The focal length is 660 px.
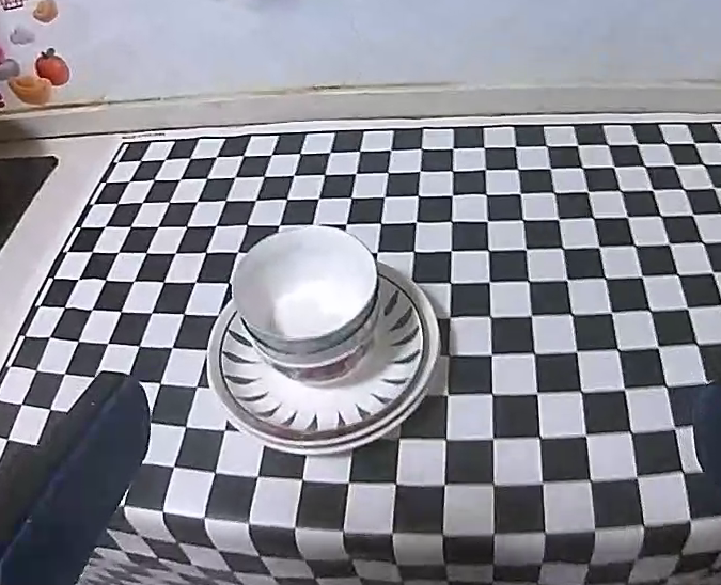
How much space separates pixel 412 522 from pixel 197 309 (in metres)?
0.326

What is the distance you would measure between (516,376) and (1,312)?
0.600 metres

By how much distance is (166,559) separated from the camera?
1.964 feet

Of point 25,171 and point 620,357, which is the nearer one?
point 620,357

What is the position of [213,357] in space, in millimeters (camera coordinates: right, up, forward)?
(-134, -61, 591)

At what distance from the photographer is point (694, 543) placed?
0.471m

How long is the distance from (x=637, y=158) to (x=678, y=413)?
36.4cm

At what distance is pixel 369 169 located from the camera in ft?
2.653

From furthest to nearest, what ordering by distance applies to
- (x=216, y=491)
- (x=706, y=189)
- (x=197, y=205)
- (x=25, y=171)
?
(x=25, y=171) > (x=197, y=205) > (x=706, y=189) > (x=216, y=491)

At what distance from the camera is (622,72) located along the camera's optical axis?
2.568ft

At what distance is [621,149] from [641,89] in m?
0.100

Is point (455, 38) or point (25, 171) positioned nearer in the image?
point (455, 38)

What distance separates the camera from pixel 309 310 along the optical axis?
0.545 meters

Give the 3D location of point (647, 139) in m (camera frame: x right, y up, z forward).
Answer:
(0.370, 0.190, 0.777)

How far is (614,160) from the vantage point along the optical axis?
76.0cm

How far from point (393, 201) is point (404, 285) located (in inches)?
6.97

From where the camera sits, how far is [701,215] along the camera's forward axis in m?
0.677

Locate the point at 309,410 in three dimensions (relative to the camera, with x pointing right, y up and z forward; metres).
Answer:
(-0.045, -0.102, 0.564)

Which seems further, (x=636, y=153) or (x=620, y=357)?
(x=636, y=153)

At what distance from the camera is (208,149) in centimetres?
88.8

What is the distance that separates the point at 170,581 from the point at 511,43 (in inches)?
30.13

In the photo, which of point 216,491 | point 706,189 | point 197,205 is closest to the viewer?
point 216,491

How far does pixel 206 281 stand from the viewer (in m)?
0.719
